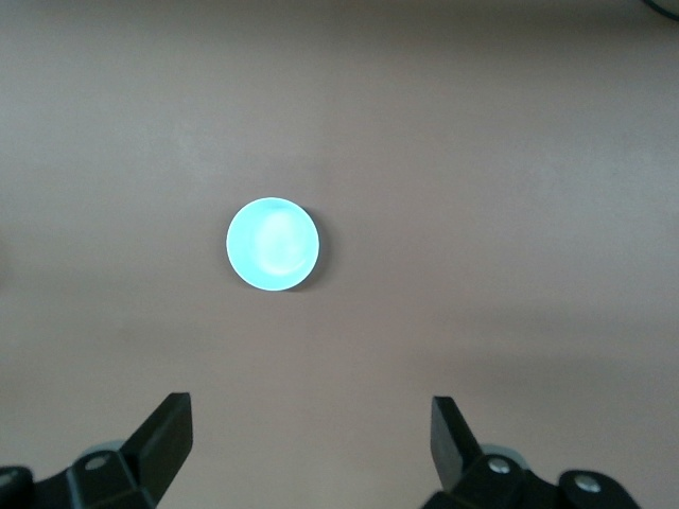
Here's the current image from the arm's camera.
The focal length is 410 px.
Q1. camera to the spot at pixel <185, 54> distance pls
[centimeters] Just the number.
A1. 55.5

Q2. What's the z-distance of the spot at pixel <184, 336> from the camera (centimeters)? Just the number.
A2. 59.1

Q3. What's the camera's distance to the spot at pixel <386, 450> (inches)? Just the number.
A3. 23.0

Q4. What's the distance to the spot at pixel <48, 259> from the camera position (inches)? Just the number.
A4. 23.4

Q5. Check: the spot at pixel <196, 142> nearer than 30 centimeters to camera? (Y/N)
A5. N

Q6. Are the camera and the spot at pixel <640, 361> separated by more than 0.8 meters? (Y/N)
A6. N

